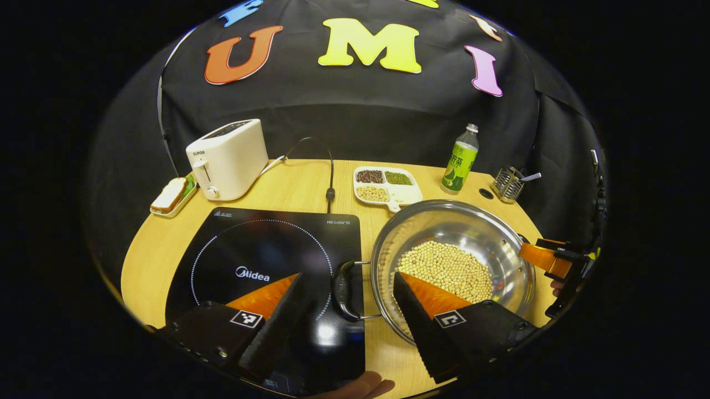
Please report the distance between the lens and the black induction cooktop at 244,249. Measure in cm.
19.9 cm.

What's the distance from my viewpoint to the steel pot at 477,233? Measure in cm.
23.6 cm.

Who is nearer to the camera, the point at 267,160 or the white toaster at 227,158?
The white toaster at 227,158.

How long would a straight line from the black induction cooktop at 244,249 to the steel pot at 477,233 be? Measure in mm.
353 mm.

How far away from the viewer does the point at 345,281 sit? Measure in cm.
17.1 cm.

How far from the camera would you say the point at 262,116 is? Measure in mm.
480 mm.

